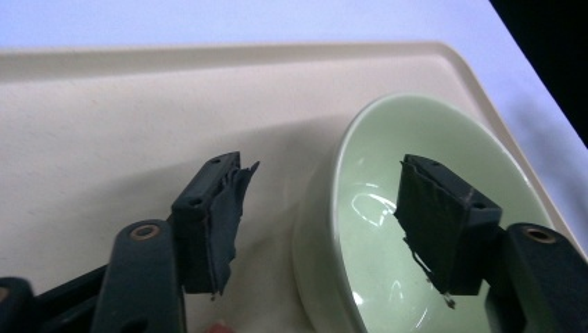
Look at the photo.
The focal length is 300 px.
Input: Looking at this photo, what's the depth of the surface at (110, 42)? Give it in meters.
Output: I'd say 0.143 m.
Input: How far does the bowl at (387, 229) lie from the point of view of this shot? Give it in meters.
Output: Maybe 0.175 m.
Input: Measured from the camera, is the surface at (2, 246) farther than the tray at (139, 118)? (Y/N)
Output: N.
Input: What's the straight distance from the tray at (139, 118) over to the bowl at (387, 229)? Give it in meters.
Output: Straight line: 0.142 m.
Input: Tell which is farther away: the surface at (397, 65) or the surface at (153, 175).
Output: The surface at (397, 65), it's more distant.
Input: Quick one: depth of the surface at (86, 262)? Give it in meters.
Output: The depth is 0.106 m.
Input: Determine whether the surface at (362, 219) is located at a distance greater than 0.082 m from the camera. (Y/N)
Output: Y.
